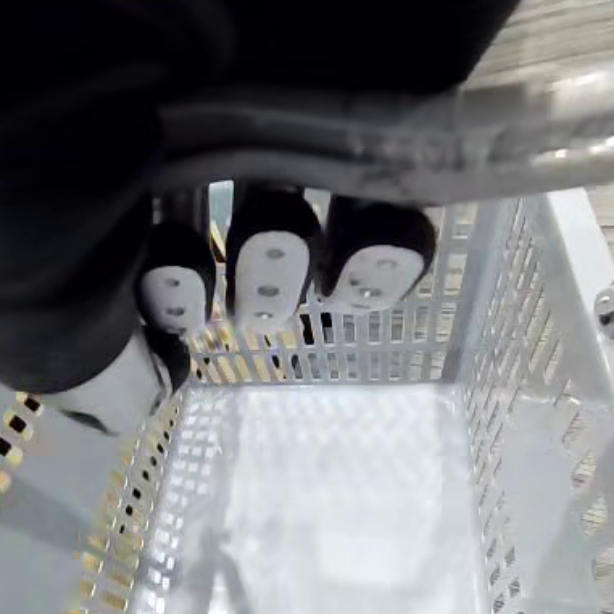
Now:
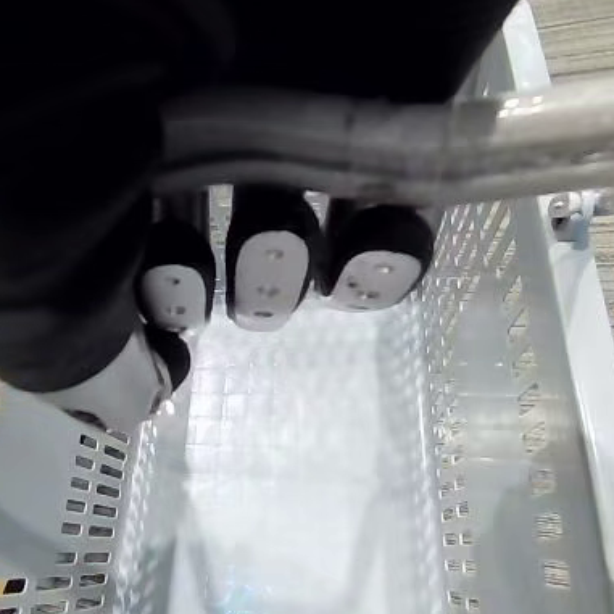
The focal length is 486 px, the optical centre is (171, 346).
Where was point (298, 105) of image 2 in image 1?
on the gripper
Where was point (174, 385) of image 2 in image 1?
on the gripper
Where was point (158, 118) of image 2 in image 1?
on the gripper
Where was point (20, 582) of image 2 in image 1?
out of view
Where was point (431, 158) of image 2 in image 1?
on the gripper
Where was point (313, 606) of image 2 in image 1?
out of view
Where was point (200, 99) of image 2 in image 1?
on the gripper
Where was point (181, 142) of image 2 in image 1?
on the gripper
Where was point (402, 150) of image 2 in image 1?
on the gripper
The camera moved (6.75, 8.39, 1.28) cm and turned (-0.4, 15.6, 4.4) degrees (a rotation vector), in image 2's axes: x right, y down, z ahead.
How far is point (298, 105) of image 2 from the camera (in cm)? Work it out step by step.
In image 1: it moves with the camera, so can't triangulate
Depth ≈ 6.2 cm
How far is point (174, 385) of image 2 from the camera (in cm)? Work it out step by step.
In image 1: it moves with the camera, so can't triangulate
Depth ≈ 12.8 cm
